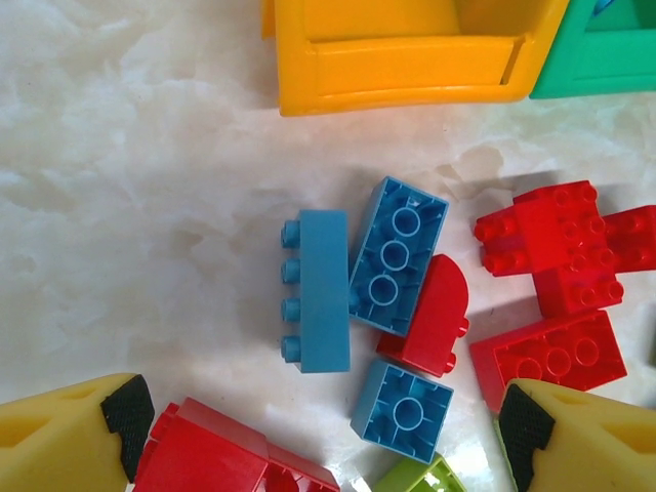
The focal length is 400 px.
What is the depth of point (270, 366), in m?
0.180
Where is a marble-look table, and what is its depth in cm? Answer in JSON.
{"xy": [133, 205], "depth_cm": 17.9}
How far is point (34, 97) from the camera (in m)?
0.177
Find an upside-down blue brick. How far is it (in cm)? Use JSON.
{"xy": [398, 256], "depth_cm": 17.9}
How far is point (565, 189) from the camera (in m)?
0.198
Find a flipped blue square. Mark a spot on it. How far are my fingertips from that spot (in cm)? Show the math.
Where the fingertips would meet: at (324, 396), depth ~ 9.4 cm
Flipped blue square: at (402, 410), depth ~ 17.0 cm
Forward = object depth - fingertip depth = 17.0 - 9.4 = 7.6 cm
Right of the fingertips ~ 3.4 cm
Down from the fingertips ~ 3.4 cm
Straight-line distance = sqrt(forward**2 + right**2 + down**2) = sqrt(7.6**2 + 3.4**2 + 3.4**2) = 9.0 cm
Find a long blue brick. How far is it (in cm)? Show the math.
Location: (316, 290)
Edges: (315, 210), (315, 372)
Size in the image = 372 - 210 = 162 px
Actual size ~ 6.2 cm
Distance = focal length * actual size / size in the image = 400 * 6.2 / 162 = 15.3 cm
